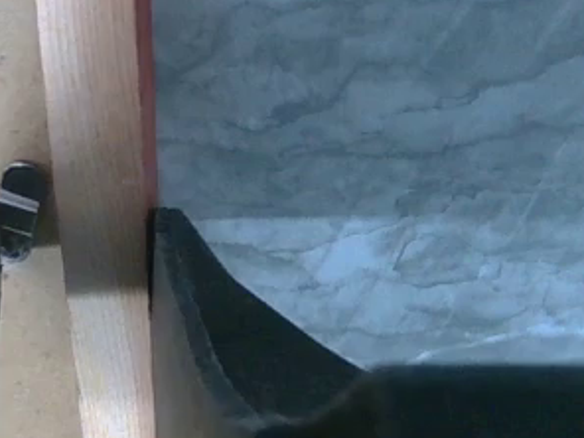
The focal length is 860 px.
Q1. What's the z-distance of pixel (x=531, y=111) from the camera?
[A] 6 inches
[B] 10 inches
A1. [A] 6 inches

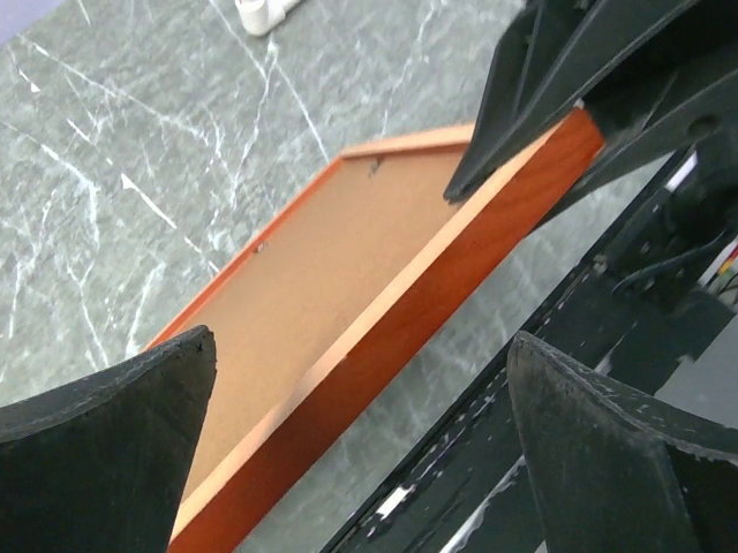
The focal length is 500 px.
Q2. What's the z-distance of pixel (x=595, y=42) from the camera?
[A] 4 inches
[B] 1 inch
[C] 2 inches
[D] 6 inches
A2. [D] 6 inches

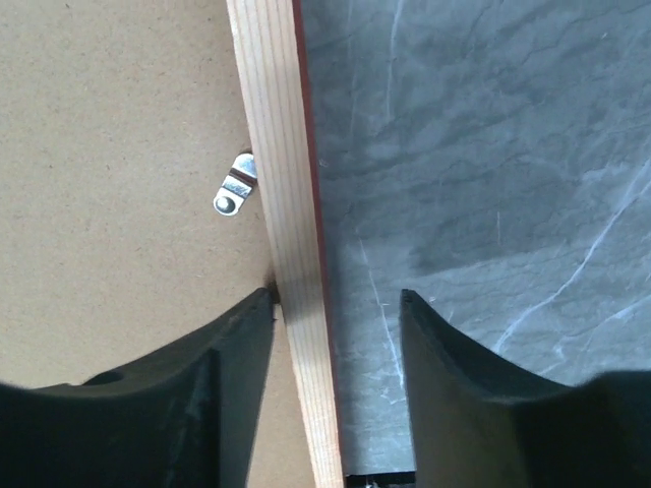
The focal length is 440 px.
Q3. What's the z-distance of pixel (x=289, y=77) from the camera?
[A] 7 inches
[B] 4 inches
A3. [B] 4 inches

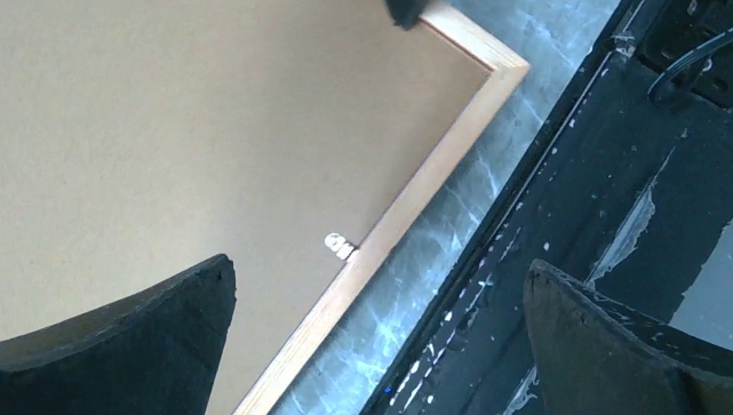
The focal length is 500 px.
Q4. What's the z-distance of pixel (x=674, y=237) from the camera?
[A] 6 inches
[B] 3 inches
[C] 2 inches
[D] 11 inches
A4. [D] 11 inches

